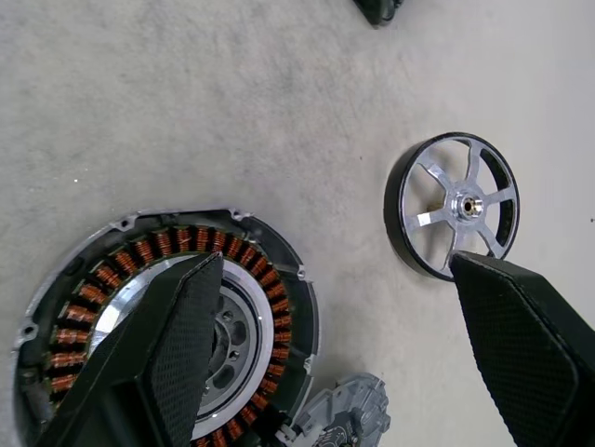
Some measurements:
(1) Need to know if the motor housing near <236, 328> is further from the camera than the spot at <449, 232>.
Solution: no
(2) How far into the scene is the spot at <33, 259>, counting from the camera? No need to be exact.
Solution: approximately 11 centimetres
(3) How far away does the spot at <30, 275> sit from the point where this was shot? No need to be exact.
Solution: approximately 11 centimetres
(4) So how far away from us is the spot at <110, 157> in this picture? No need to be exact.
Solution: approximately 12 centimetres
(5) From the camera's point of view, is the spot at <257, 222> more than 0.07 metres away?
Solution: yes
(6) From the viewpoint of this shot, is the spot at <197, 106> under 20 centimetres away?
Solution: yes
